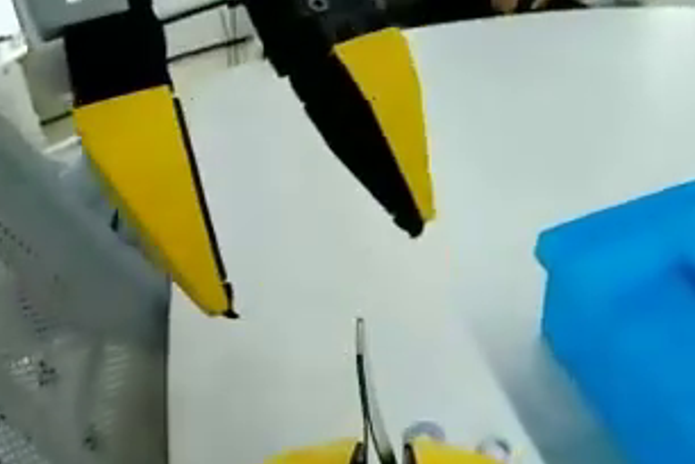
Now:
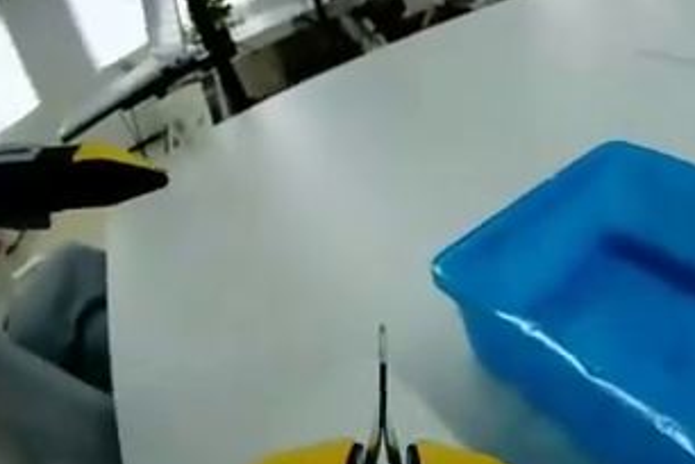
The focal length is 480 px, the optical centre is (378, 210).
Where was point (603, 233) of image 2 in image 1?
[680, 257]
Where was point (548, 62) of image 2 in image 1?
[657, 82]
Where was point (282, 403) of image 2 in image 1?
[348, 324]
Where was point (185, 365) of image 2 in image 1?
[254, 263]
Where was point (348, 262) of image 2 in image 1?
[436, 210]
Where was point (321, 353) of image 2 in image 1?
[395, 288]
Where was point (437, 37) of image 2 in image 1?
[554, 23]
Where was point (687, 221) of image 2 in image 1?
out of view
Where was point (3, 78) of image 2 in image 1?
out of view
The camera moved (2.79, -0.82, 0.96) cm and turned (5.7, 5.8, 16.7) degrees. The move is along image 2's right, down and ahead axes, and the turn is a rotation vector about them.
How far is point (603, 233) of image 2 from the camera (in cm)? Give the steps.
In image 1: (680, 257)
Lens distortion: too large to triangulate
Estimated depth ≈ 22.8 cm
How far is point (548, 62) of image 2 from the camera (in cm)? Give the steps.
In image 1: (657, 82)
Lens distortion: too large to triangulate
Estimated depth ≈ 49.8 cm
